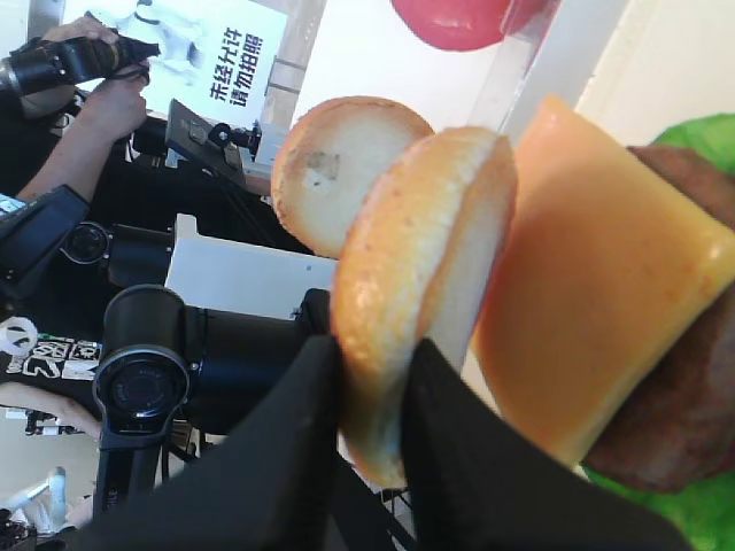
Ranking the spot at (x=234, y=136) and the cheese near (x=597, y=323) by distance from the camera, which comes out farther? spot at (x=234, y=136)
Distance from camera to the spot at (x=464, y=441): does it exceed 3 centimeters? yep
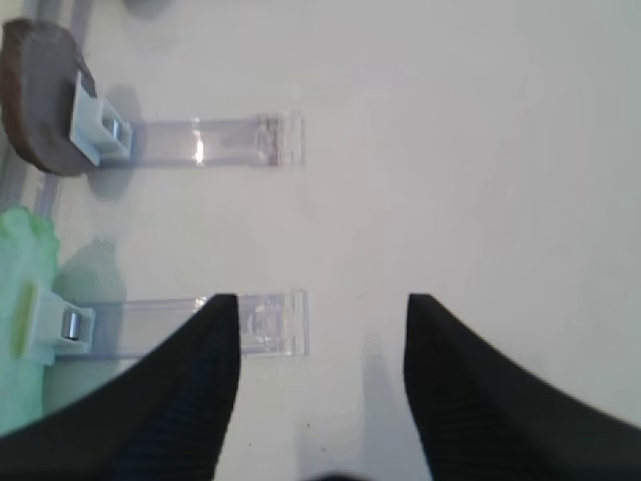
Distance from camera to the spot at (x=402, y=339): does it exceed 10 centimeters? yep
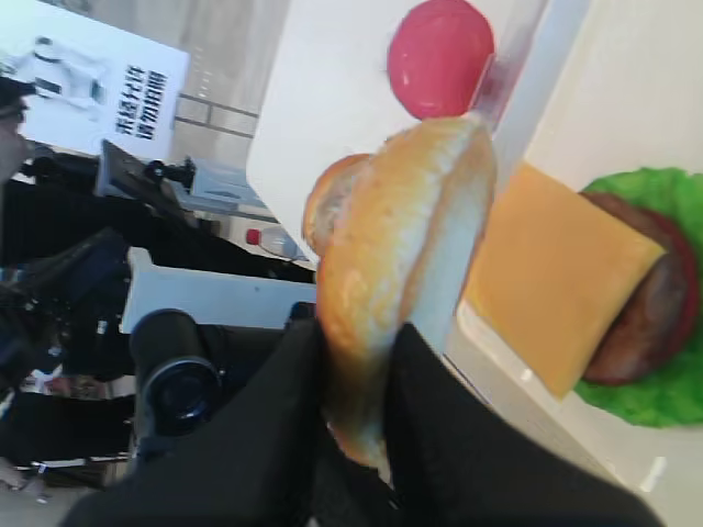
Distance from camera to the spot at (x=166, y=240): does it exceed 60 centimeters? yep
